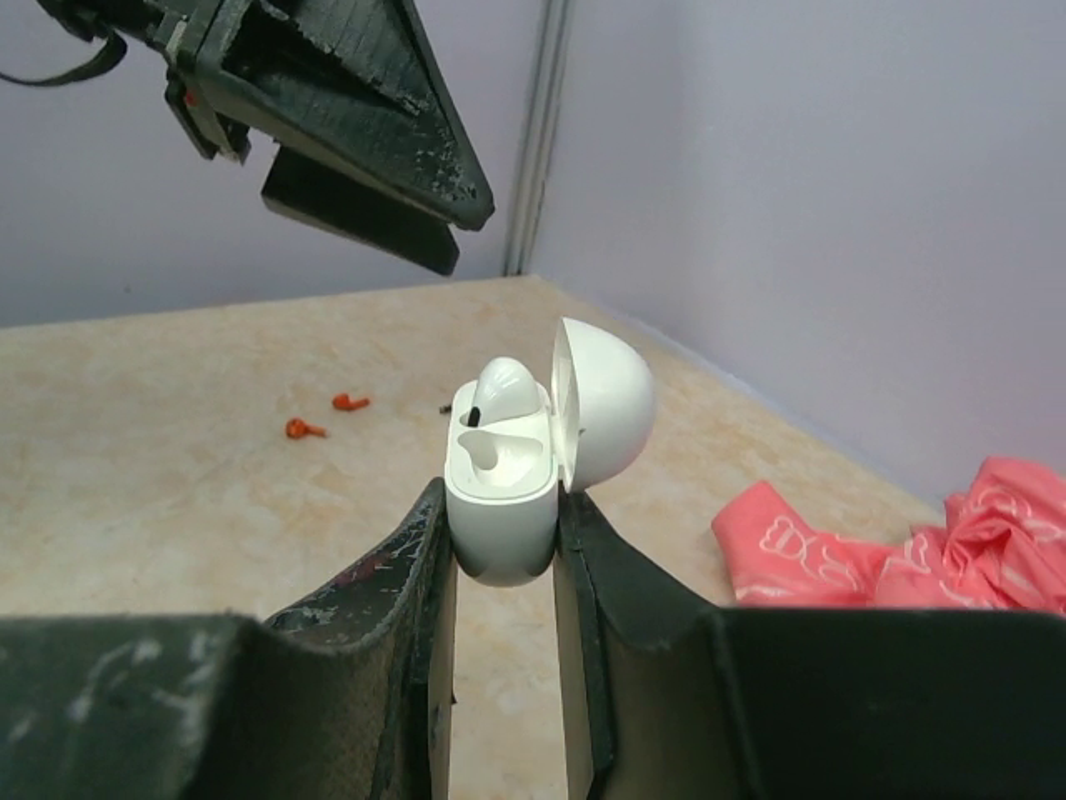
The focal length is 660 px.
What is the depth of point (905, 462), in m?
0.620
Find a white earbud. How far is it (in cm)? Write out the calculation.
Position in the image: (505, 392)
Opposite edges: (474, 395), (535, 381)
Size in pixels = sqrt((535 - 474)^2 + (395 - 381)^2) = 63 px
True size: about 1.3 cm
Distance from the camera = focal length * true size / size in pixels = 660 * 1.3 / 63 = 13.6 cm
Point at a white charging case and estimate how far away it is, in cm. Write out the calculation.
Position in the image: (590, 429)
Opposite edges: (453, 538), (616, 338)
Size in pixels = sqrt((616 - 453)^2 + (538 - 338)^2) = 258 px
True size: about 4.7 cm
Distance from the camera = focal length * true size / size in pixels = 660 * 4.7 / 258 = 12.0 cm
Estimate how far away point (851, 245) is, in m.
0.623
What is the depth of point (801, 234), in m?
0.660
